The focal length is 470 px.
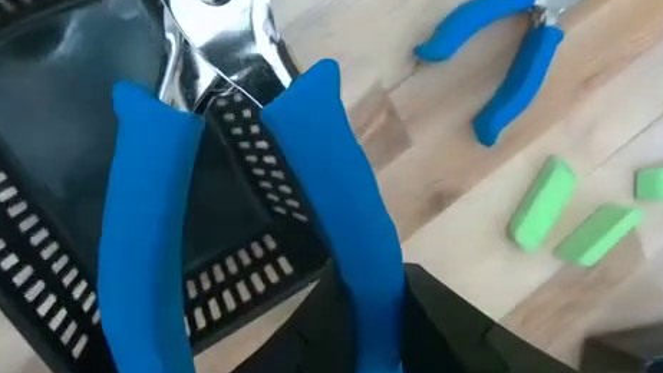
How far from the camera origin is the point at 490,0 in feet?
0.777

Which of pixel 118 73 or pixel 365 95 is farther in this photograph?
pixel 365 95

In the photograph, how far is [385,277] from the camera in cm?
9.1

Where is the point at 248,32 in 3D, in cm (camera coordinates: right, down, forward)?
(-1.7, -3.1, 9.5)

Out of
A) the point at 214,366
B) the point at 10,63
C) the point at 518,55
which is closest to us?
the point at 10,63

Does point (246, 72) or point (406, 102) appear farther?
point (406, 102)

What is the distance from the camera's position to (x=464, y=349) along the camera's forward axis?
0.066 m

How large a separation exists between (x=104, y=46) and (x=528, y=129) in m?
0.229

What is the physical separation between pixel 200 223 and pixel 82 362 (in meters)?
0.077

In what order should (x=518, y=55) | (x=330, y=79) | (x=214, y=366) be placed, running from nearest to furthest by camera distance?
(x=330, y=79)
(x=214, y=366)
(x=518, y=55)

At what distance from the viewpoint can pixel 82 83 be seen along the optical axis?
0.642ft

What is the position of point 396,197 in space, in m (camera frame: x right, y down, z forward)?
(0.036, 0.006, 0.256)

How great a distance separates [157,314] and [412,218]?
185mm

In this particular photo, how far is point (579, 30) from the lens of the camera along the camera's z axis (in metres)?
0.276

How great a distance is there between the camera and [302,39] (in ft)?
0.737

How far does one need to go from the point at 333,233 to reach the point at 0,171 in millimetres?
161

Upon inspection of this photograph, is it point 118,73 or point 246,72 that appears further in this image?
point 118,73

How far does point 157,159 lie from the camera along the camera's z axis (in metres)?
0.092

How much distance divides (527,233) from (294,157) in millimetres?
232

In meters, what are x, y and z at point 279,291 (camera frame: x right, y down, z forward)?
(-0.021, 0.042, 0.186)

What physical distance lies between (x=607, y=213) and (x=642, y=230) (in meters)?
0.047

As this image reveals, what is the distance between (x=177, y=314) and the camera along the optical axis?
0.100 metres

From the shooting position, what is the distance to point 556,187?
27.8 centimetres
